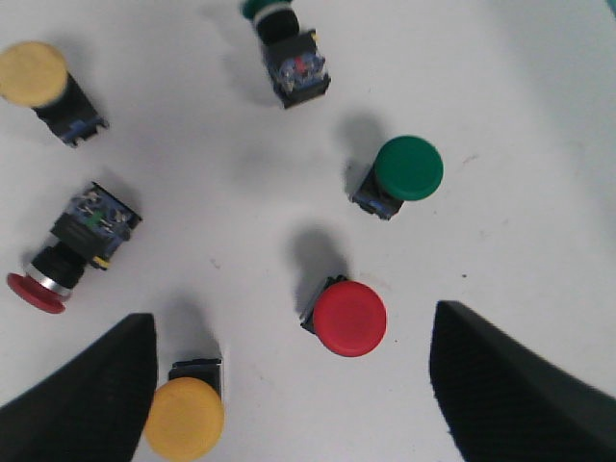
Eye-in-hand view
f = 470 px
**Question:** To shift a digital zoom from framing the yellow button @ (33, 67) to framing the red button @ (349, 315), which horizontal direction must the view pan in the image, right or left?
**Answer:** right

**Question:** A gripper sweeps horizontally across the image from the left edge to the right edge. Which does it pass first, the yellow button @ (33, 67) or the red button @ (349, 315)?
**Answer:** the yellow button

